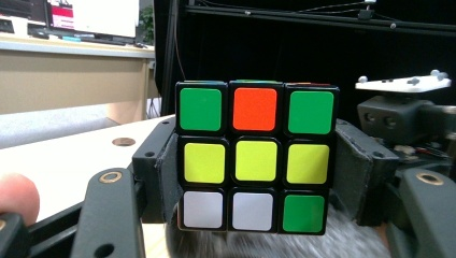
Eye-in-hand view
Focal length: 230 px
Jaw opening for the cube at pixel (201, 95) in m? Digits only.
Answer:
0.019
